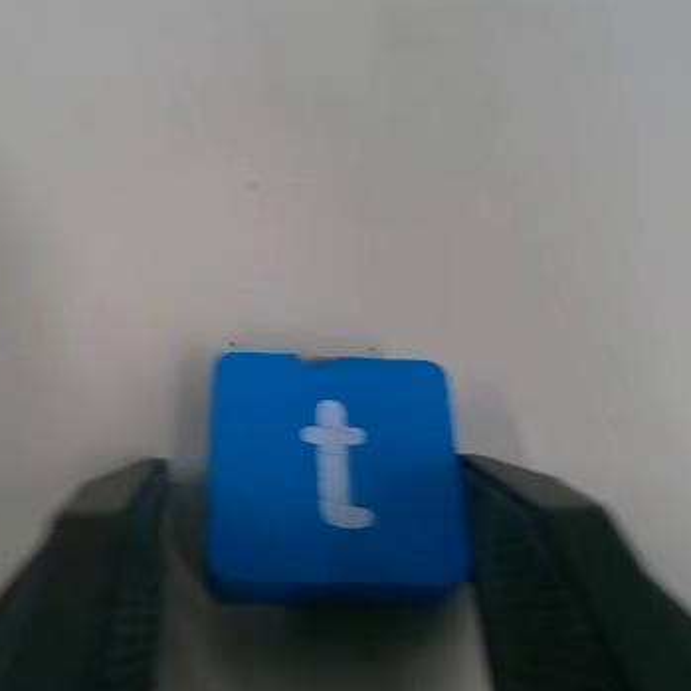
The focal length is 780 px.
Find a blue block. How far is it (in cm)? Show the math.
Location: (335, 503)
Edges: (208, 478), (460, 478)
Span in the image = 460 - 208 = 252 px
Actual span: about 3.2 cm
Depth = focal length * actual span / span in the image = 780 * 3.2 / 252 = 9.9 cm
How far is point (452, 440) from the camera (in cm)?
10.2
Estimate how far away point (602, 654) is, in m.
0.07
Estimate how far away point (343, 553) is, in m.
0.09
